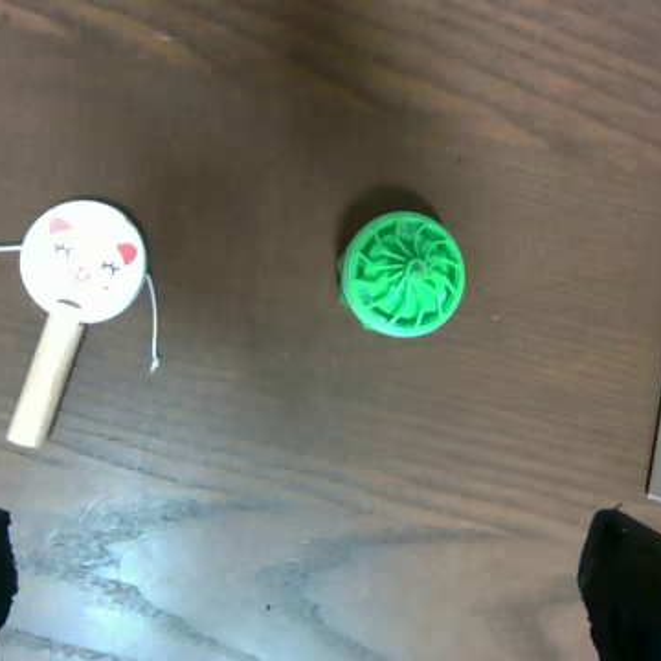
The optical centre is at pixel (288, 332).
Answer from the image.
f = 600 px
<question>Give the coordinates of the pale bare-wood handle relative to where the fingertips meet when the gripper is closed, in inches, camera axes x forward, y left, z up.</question>
<answer>(5.7, 3.6, 1.1)</answer>
<question>Could you work out the 3D offset from the gripper's fingertips to the green ribbed toy? Three numbers please, in inches, along the camera axes: x forward, y left, z up.</question>
<answer>(5.8, -1.8, 2.4)</answer>
